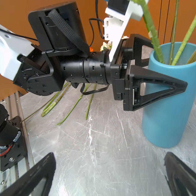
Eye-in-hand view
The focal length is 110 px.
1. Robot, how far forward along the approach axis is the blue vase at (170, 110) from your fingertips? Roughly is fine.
93mm
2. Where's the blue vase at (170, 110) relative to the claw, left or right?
right
